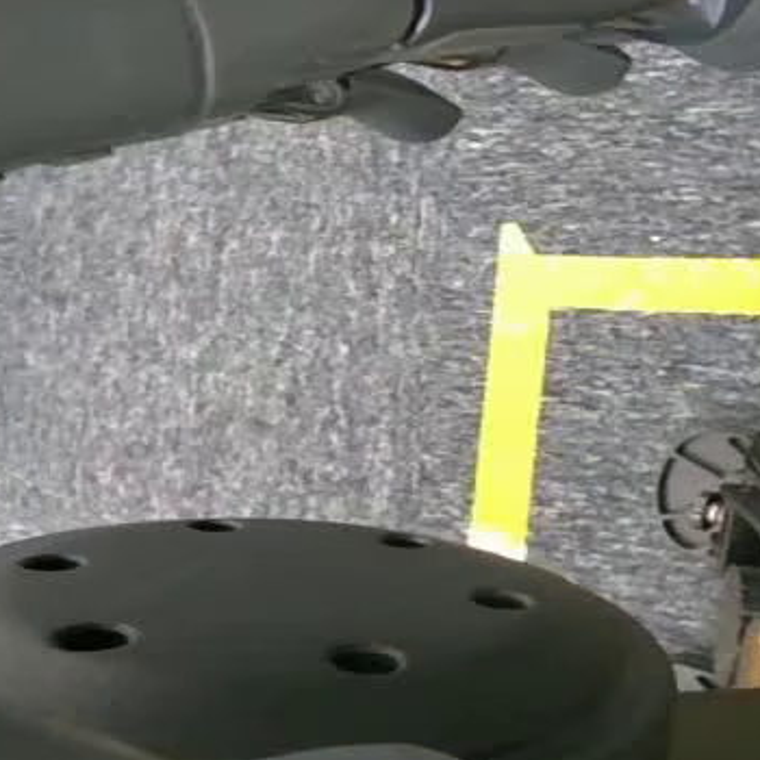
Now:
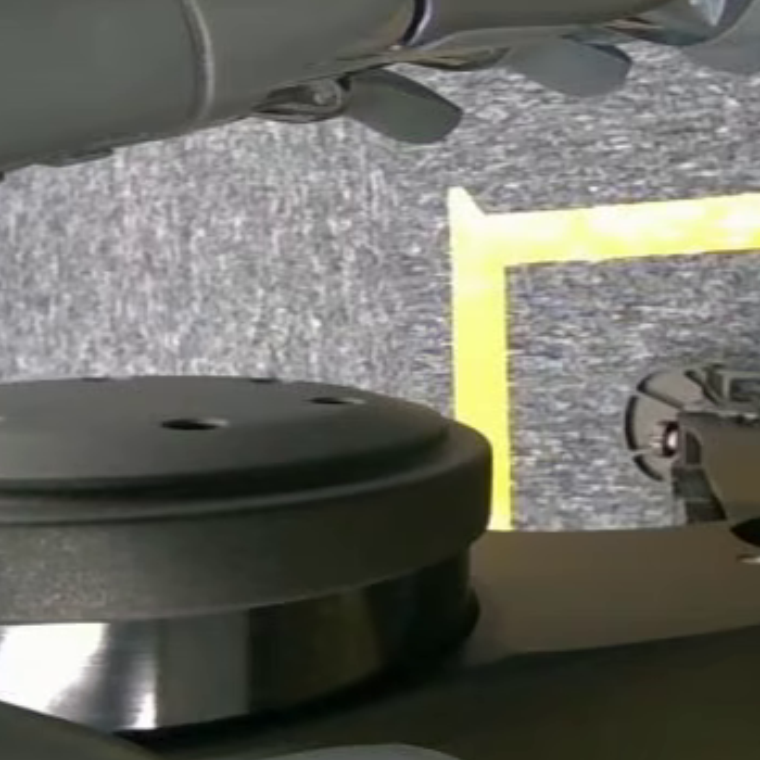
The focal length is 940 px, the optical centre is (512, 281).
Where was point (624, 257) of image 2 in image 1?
[678, 312]
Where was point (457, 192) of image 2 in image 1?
[510, 228]
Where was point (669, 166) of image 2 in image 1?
[739, 222]
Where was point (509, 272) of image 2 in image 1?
[554, 316]
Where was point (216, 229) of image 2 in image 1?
[251, 241]
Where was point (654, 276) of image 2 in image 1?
[707, 335]
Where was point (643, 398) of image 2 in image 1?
[682, 461]
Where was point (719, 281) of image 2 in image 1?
out of view
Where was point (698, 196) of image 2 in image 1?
out of view
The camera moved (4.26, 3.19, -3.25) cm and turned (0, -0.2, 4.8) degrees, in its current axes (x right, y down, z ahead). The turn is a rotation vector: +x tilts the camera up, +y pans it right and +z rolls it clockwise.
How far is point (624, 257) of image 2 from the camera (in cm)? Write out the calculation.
In image 1: (678, 312)
Lens distortion: small
Without the rotation = (678, 312) rotated by (0, 0.2, -4.8) degrees = (683, 298)
Disparity in x = 683 − 624 = 59 px
Pixels from centre = 683 − 512 = 171 px
Depth = (focal length × move right − pixels from centre × move ahead) ÷ disparity = (940 × 4.26 − 171 × (-3.25)) ÷ 59 = (4004.4 − (-555.75)) ÷ 59 = 4560.15 ÷ 59 = 77.3 cm
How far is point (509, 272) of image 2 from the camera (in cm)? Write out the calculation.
In image 1: (554, 316)
Lens distortion: small
Without the rotation = (554, 316) rotated by (0, 0.2, -4.8) degrees = (560, 312)
Disparity in x = 560 − 509 = 51 px
Pixels from centre = 560 − 512 = 48 px
Depth = (focal length × move right − pixels from centre × move ahead) ÷ disparity = (940 × 4.26 − 48 × (-3.25)) ÷ 51 = (4004.4 − (-156)) ÷ 51 = 4160.4 ÷ 51 = 81.6 cm
